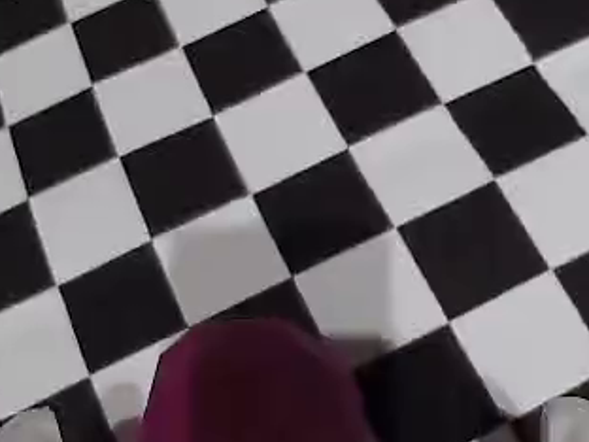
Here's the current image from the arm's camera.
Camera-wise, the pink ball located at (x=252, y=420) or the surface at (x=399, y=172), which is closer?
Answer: pink ball located at (x=252, y=420)
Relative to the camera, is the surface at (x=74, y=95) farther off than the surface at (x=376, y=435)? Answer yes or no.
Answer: Yes
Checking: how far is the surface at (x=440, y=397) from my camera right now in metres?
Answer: 0.169
